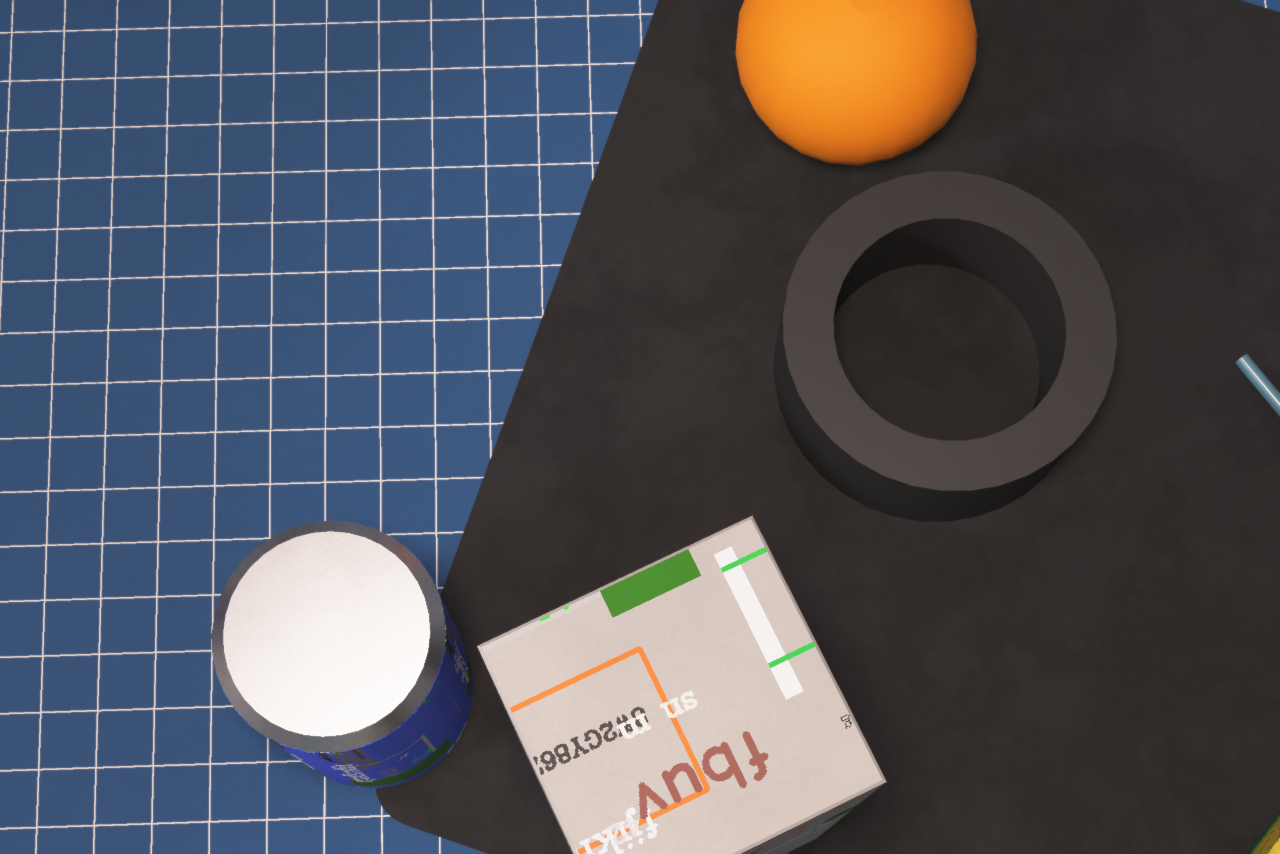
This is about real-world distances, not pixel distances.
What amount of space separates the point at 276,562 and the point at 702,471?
18.3cm

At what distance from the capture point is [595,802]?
518mm

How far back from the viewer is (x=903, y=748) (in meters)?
0.730

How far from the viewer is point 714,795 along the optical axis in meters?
0.518

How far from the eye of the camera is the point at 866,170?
781 millimetres

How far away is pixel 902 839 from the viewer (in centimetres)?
72.3

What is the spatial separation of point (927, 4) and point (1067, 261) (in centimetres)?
9.6

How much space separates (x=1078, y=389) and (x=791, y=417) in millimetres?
96

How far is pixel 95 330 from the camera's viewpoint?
2.511ft

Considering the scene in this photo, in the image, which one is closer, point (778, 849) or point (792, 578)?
point (778, 849)

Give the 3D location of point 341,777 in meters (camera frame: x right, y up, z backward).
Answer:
(-0.094, -0.110, -0.689)

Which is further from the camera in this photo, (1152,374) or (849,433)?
(1152,374)

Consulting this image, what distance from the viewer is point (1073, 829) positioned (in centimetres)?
72.4

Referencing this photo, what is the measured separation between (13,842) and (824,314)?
0.318 m

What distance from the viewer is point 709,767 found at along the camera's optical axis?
0.520 m

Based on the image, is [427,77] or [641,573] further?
[427,77]

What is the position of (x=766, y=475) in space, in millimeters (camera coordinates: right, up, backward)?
(43, -17, -753)
